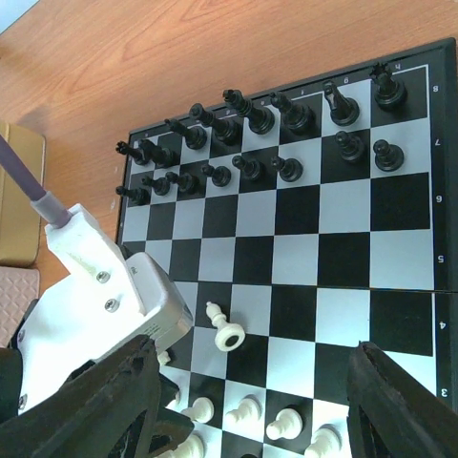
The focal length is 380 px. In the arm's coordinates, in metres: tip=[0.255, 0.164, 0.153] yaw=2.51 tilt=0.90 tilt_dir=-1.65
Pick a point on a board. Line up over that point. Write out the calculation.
Board: pixel (326, 261)
Spot straight below the gripper: (390, 335)
Error right in the picture ≈ -0.033 m
Error up in the picture ≈ 0.042 m
Picture right, in the arm's axes = (cos(yaw), sin(yaw)) = (cos(2.51), sin(2.51)) = (-0.807, 0.590)
Picture up, in the arm's axes = (-sin(yaw), cos(yaw)) = (-0.590, -0.807)
Move = error right × picture right + error up × picture up = -0.033 × (-0.807, 0.590) + 0.042 × (-0.590, -0.807) = (0.002, -0.053) m
Goal = tip + move = (0.255, 0.164) + (0.002, -0.053) = (0.257, 0.111) m
Distance to move = √(0.002² + (-0.053)²) = 0.053 m
Lined up before the move (within 0.02 m)? 0.053 ≥ 0.02, so no
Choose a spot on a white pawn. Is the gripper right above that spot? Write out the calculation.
White pawn: pixel (286, 426)
Spot straight below the gripper: (390, 335)
Error right in the picture ≈ -0.058 m
Error up in the picture ≈ -0.050 m
Picture right, in the arm's axes = (cos(yaw), sin(yaw)) = (cos(2.51), sin(2.51)) = (-0.807, 0.590)
Picture up, in the arm's axes = (-sin(yaw), cos(yaw)) = (-0.590, -0.807)
Move = error right × picture right + error up × picture up = -0.058 × (-0.807, 0.590) + (-0.050) × (-0.590, -0.807) = (0.076, 0.006) m
Goal = tip + move = (0.255, 0.164) + (0.076, 0.006) = (0.331, 0.170) m
Distance to move = √(0.076² + 0.006²) = 0.076 m
Lined up (within 0.02 m)? 0.076 ≥ 0.02, so no
